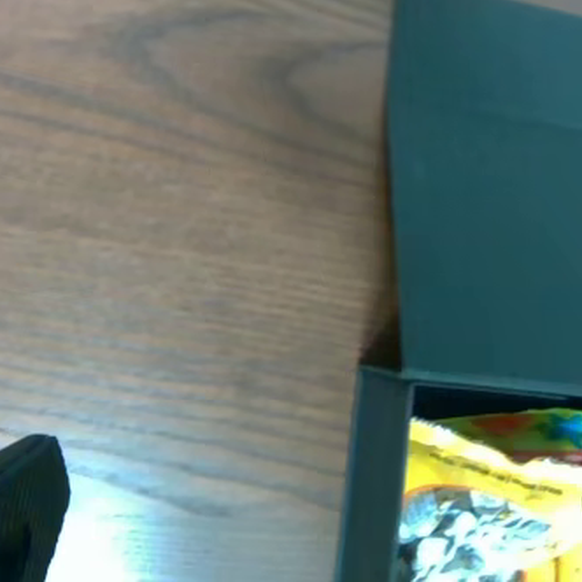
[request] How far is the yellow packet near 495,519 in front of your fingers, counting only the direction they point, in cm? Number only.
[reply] 11.9
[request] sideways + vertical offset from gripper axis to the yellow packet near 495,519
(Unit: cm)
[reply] 8.3 to the right, 15.4 down
